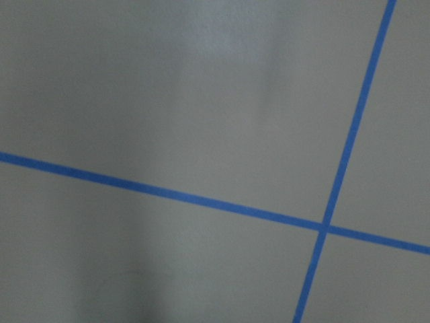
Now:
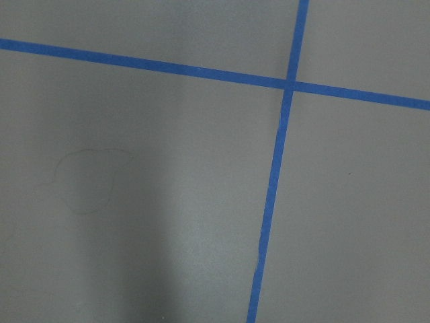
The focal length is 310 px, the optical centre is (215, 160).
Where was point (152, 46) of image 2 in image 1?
[208, 185]
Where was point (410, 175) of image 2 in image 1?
[418, 313]
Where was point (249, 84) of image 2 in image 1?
[290, 226]
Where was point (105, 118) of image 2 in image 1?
[156, 246]
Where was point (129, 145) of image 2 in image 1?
[174, 273]
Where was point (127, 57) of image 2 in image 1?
[183, 193]
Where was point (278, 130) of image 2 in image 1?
[310, 268]
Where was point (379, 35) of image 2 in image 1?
[405, 192]
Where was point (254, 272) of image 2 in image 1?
out of view
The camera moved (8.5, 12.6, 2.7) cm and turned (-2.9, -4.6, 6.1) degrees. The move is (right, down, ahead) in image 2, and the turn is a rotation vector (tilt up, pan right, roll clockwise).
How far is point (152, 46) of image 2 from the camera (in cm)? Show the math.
In image 1: (208, 185)
Lens distortion: small
Corrected for the turn = (208, 185) rotated by (2.9, 4.6, -6.1) degrees = (235, 169)
Parallax in y = 169 - 46 = 123 px
Pixels from centre = 169 - 160 = 9 px
Depth = (focal length * move down - pixels from centre * move ahead) / parallax = (310 * 12.6 - 9 * 2.7) / 123 = (3906 - 24.3) / 123 = 3881.7 / 123 = 31.6 cm
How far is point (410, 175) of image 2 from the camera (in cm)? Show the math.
In image 1: (418, 313)
Lens distortion: small
Corrected for the turn = (418, 313) rotated by (2.9, 4.6, -6.1) degrees = (466, 278)
Parallax in y = 278 - 175 = 103 px
Pixels from centre = 278 - 160 = 118 px
Depth = (focal length * move down - pixels from centre * move ahead) / parallax = (310 * 12.6 - 118 * 2.7) / 103 = (3906 - 318.6) / 103 = 3587.4 / 103 = 34.8 cm
